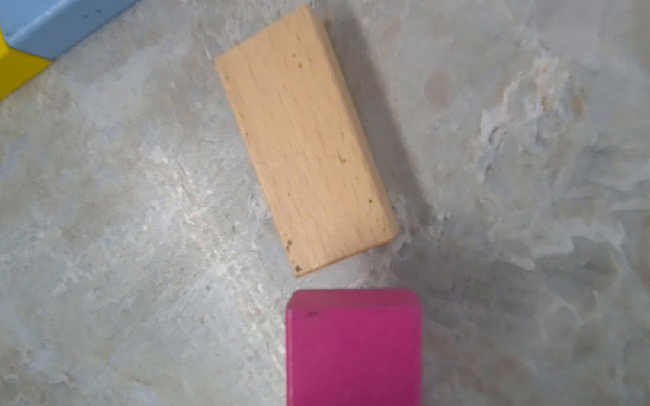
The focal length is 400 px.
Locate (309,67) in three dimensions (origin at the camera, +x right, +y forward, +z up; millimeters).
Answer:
(-4, 105, 32)

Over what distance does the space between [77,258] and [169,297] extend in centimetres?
3.8

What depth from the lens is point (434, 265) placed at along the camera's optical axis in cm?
11.3

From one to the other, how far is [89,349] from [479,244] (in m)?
0.140

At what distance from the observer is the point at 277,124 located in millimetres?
110

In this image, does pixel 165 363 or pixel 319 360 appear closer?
pixel 319 360

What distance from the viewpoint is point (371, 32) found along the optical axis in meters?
0.115

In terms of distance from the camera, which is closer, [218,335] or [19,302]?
[218,335]

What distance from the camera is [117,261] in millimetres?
145

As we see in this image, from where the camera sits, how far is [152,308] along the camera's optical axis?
0.142 metres

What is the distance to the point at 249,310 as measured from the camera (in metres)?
0.132

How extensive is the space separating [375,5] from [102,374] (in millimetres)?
149

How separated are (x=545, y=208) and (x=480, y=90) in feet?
0.115

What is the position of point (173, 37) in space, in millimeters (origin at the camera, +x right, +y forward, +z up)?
(-47, 134, 49)

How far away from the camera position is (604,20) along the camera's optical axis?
0.318 ft

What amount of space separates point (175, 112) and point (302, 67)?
0.169 ft

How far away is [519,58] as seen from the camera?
104mm

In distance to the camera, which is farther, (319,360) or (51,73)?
(51,73)

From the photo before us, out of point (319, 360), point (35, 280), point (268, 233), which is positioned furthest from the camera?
point (35, 280)

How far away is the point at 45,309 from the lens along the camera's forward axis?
0.156 m

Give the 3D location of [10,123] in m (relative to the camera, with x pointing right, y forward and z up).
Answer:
(-0.110, 0.154, 0.026)

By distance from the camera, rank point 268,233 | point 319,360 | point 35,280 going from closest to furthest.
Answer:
point 319,360
point 268,233
point 35,280

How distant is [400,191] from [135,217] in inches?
3.54
